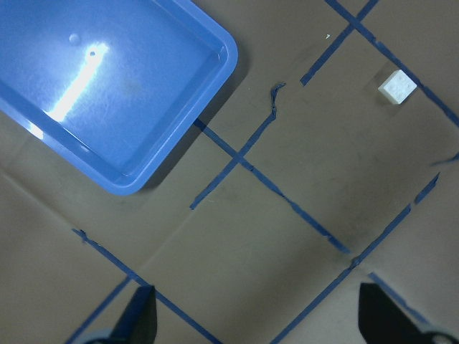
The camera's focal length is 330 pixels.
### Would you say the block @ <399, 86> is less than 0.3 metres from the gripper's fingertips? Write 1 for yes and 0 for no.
0

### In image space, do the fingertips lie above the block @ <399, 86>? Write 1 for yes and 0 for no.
0

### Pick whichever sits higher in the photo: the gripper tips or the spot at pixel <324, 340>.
the gripper tips

